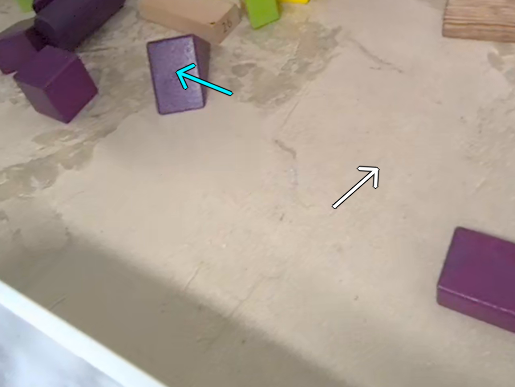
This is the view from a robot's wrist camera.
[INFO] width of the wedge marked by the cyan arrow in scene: 3.4 cm
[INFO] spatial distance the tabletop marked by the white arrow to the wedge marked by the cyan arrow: 12.9 cm
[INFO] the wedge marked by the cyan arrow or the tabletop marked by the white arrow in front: the tabletop
